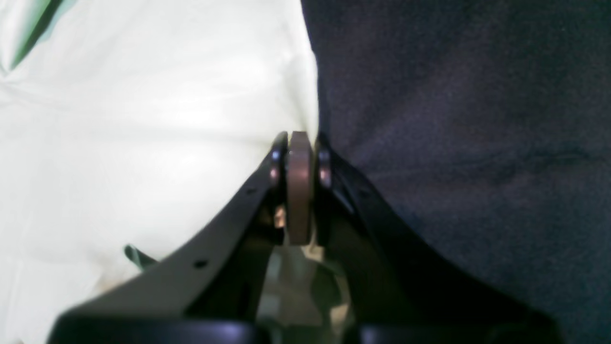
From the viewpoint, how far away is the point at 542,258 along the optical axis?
0.107 m

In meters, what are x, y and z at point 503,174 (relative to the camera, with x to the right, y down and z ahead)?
(0.084, 0.001, 0.110)

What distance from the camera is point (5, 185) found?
15.3 centimetres

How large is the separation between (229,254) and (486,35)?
13.1 centimetres

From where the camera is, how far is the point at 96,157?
147 millimetres

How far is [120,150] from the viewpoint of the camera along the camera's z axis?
145 mm

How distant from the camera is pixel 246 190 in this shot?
8.6 centimetres

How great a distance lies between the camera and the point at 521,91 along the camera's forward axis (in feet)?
0.357

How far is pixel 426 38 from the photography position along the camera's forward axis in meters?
0.113

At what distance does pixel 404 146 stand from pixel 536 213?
6.0 centimetres

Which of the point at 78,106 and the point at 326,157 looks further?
the point at 78,106

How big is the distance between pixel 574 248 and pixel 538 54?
0.082 metres

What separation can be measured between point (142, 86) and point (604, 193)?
22.3 cm

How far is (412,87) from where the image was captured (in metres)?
0.115

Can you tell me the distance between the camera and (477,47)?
110 millimetres

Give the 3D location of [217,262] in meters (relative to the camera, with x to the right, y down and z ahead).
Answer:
(-0.019, 0.020, 0.057)

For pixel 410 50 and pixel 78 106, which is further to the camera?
pixel 78 106

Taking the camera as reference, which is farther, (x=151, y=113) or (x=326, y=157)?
(x=151, y=113)

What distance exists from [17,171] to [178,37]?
127 millimetres

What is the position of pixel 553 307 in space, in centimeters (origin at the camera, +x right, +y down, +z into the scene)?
(10.3, 5.6, 10.7)

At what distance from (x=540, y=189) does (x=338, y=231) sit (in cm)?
9.0
